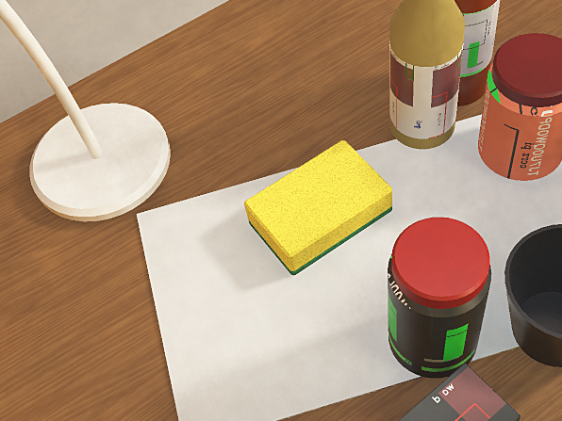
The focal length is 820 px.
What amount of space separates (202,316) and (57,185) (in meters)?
0.189

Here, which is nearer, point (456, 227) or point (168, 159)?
point (456, 227)

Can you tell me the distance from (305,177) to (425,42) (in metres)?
0.149

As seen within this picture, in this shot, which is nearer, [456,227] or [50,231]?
[456,227]

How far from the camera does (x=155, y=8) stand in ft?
6.039

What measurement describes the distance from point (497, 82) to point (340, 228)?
0.549ft

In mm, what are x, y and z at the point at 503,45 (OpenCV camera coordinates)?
(174, -129, 639)

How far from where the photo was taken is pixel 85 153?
753 millimetres

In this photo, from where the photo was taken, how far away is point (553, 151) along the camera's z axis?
66.5 centimetres

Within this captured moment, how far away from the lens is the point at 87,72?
175.6 centimetres

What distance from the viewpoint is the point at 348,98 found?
2.547 ft

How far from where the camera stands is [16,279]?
27.83 inches

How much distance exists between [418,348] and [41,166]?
387 mm

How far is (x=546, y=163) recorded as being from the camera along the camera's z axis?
2.220 ft

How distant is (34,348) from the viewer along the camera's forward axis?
66.8cm

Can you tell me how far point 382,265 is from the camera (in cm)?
67.1

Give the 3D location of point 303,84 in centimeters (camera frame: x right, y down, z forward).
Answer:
(2.1, -12.2, 79.3)

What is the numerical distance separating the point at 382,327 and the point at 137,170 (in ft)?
0.860

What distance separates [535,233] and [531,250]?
1.6 cm

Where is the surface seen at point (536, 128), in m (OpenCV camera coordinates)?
(0.198, -0.064, 0.635)
